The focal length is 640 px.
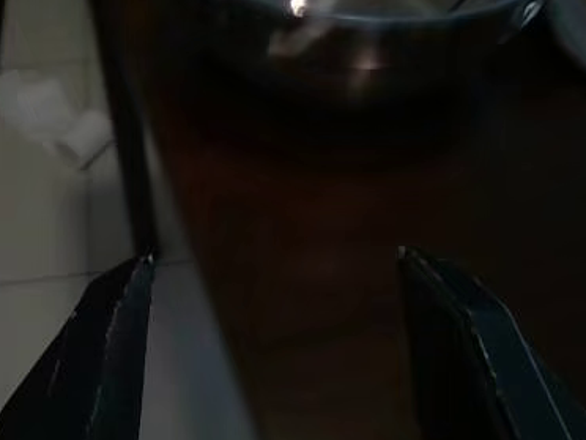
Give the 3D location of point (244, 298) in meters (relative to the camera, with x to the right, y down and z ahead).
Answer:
(-0.017, 0.027, 0.225)

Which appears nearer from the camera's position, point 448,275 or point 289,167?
point 448,275

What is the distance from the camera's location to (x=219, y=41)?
248 mm

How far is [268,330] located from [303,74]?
97 millimetres

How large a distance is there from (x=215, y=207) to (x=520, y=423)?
0.19 m

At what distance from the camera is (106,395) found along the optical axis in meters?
0.07

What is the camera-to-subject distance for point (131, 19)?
30.7 centimetres

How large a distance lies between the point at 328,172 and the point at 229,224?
48 millimetres

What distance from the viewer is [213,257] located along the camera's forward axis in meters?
0.23

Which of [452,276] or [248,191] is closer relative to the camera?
[452,276]

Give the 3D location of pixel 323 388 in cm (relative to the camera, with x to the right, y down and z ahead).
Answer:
(0.9, 5.3, 20.7)

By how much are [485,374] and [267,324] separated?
5.74 inches

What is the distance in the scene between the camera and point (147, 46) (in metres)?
0.30

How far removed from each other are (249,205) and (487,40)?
110 millimetres

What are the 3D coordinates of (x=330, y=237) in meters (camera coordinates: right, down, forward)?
(0.013, 0.006, 0.245)

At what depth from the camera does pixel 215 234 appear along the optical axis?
0.24 m

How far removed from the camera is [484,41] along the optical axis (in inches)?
9.80

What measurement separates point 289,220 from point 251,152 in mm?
37

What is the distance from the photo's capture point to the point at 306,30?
0.23m

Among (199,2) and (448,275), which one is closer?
(448,275)

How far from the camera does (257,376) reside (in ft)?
0.68
